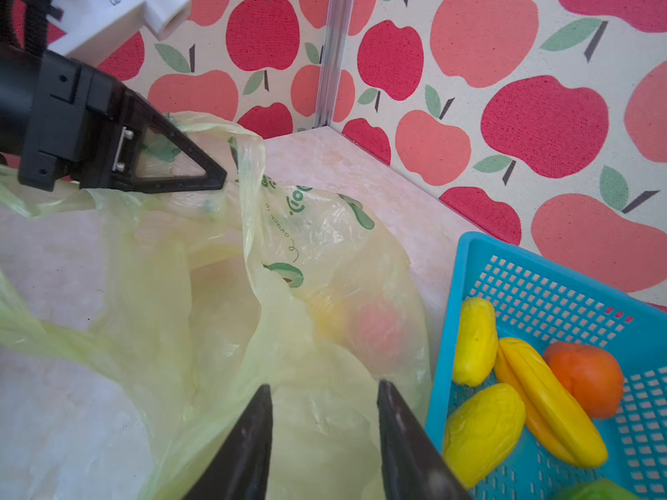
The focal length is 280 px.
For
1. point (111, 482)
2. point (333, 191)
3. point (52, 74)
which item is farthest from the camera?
point (333, 191)

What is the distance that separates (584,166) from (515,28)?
243mm

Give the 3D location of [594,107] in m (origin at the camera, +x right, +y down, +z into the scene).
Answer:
(0.403, -0.206, 0.446)

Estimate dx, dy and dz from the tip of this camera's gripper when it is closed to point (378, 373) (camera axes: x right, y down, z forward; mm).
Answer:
(54, 81, 225)

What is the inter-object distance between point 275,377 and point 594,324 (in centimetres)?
40.0

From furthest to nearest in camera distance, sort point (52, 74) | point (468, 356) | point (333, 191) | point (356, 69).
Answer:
point (356, 69), point (333, 191), point (468, 356), point (52, 74)

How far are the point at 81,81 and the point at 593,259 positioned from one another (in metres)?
0.709

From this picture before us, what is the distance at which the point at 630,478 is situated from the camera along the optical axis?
0.306 m

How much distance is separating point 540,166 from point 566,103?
0.098m

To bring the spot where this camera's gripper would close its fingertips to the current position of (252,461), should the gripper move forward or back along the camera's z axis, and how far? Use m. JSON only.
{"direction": "back", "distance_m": 0.026}

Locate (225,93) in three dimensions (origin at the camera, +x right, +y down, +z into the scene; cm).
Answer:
(-24.2, -32.7, 60.8)

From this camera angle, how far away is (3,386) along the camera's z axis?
25.4cm

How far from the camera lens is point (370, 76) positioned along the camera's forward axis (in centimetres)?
68.8

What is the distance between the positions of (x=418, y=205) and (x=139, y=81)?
58.8 centimetres

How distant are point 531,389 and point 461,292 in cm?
12.3

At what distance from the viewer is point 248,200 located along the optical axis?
0.748 ft

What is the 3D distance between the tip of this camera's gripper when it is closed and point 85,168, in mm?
196

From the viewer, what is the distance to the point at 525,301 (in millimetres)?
392

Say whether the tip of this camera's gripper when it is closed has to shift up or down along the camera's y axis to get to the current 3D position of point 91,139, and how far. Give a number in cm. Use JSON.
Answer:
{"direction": "up", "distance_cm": 11.0}

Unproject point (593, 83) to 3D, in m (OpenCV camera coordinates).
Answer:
(0.392, -0.235, 0.435)

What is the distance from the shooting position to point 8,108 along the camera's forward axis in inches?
5.60

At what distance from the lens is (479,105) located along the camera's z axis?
21.66 inches

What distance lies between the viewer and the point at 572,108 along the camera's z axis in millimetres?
462

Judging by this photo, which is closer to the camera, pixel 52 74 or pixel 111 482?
pixel 52 74

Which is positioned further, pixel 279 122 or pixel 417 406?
pixel 279 122

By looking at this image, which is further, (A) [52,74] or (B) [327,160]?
(B) [327,160]

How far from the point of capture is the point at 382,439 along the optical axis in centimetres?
9.2
